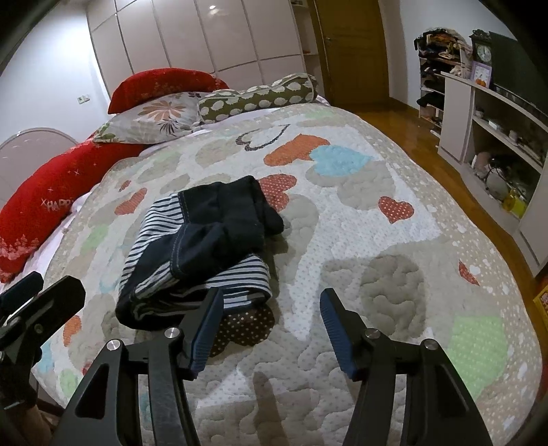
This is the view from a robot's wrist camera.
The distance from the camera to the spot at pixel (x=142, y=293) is 0.135m.
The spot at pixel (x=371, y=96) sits 2.129m from the camera.
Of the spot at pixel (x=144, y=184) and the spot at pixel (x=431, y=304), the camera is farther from the spot at pixel (x=144, y=184).
